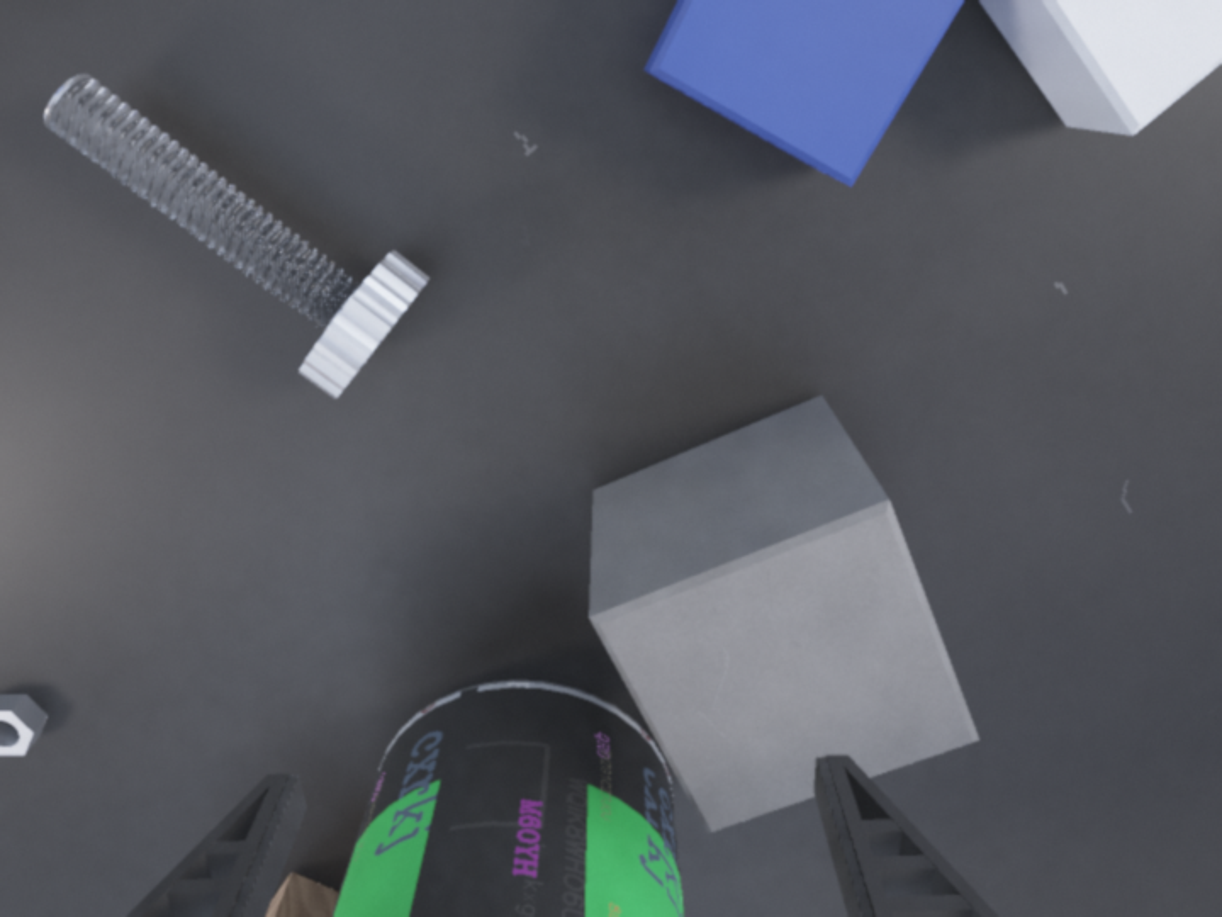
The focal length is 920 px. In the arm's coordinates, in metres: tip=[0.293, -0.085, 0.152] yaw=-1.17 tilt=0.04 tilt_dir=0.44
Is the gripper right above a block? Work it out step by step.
Block: at (769, 615)
Spot straight below the gripper: (577, 501)
Error right in the image ≈ 0.034 m
Error up in the image ≈ 0.003 m
Image right, in the arm's axes = (cos(yaw), sin(yaw)) = (cos(-1.17), sin(-1.17)) = (0.390, -0.921)
Image up, in the arm's axes = (-sin(yaw), cos(yaw)) = (0.921, 0.390)
Move = error right × image right + error up × image up = 0.034 × (0.390, -0.921) + 0.003 × (0.921, 0.390) = (0.016, -0.030) m
Target = tip + move = (0.293, -0.085) + (0.016, -0.030) = (0.309, -0.115) m
Length of the move = √(0.016² + (-0.030)²) = 0.034 m
Lined up (within 0.02 m)? 0.034 ≥ 0.02, so no
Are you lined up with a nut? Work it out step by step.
Nut: at (22, 722)
Spot straight below the gripper: (577, 501)
Error right in the image ≈ -0.134 m
Error up in the image ≈ -0.049 m
Image right, in the arm's axes = (cos(yaw), sin(yaw)) = (cos(-1.17), sin(-1.17)) = (0.390, -0.921)
Image up, in the arm's axes = (-sin(yaw), cos(yaw)) = (0.921, 0.390)
Move = error right × image right + error up × image up = -0.134 × (0.390, -0.921) + (-0.049) × (0.921, 0.390) = (-0.097, 0.104) m
Target = tip + move = (0.293, -0.085) + (-0.097, 0.104) = (0.196, 0.019) m
Length of the move = √((-0.097)² + 0.104²) = 0.142 m
Lined up (within 0.02 m)? 0.142 ≥ 0.02, so no
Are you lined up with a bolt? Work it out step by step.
Bolt: at (238, 230)
Spot straight below the gripper: (577, 501)
Error right in the image ≈ -0.055 m
Error up in the image ≈ 0.065 m
Image right, in the arm's axes = (cos(yaw), sin(yaw)) = (cos(-1.17), sin(-1.17)) = (0.390, -0.921)
Image up, in the arm's axes = (-sin(yaw), cos(yaw)) = (0.921, 0.390)
Move = error right × image right + error up × image up = -0.055 × (0.390, -0.921) + 0.065 × (0.921, 0.390) = (0.038, 0.076) m
Target = tip + move = (0.293, -0.085) + (0.038, 0.076) = (0.331, -0.009) m
Length of the move = √(0.038² + 0.076²) = 0.085 m
Lined up (within 0.02 m)? 0.085 ≥ 0.02, so no
